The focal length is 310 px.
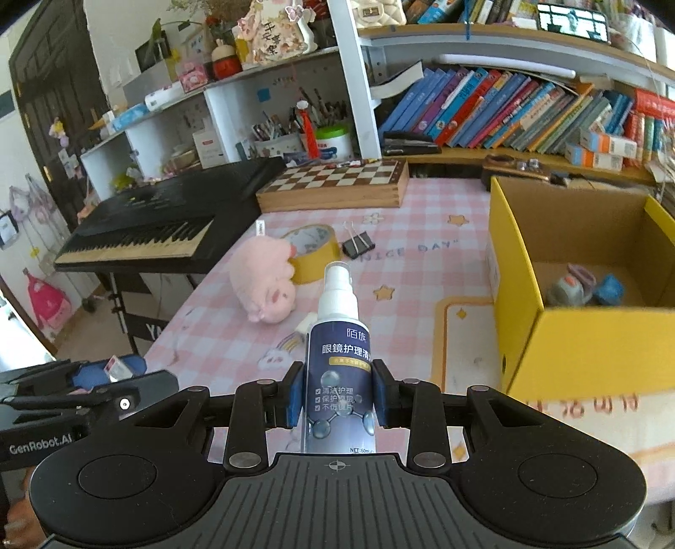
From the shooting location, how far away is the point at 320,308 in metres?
0.152

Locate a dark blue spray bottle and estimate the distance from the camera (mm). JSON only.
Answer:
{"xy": [337, 359], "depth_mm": 126}

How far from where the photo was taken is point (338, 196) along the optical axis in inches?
21.73

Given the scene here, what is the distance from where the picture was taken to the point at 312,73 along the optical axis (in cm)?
76.7

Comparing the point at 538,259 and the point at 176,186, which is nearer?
the point at 538,259

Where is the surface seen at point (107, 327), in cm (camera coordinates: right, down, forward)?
(-149.8, 23.0, 163.4)

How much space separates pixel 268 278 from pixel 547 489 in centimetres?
33.1

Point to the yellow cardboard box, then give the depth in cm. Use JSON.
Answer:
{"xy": [590, 338], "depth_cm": 16.3}

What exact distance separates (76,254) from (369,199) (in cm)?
95.2

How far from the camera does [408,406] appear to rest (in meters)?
0.094

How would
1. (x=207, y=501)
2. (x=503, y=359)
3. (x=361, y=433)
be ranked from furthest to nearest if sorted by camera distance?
(x=503, y=359)
(x=361, y=433)
(x=207, y=501)

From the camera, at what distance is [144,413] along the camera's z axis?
0.067 metres

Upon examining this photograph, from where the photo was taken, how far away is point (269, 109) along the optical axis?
0.871 meters

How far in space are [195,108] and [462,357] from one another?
1172 millimetres

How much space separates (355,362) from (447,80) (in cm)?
67.2

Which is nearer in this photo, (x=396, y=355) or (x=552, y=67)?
(x=396, y=355)

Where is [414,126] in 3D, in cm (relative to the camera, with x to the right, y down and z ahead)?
(17.1, -37.4, 63.0)

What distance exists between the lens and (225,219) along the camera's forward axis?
581 millimetres

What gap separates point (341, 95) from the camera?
2.536 feet
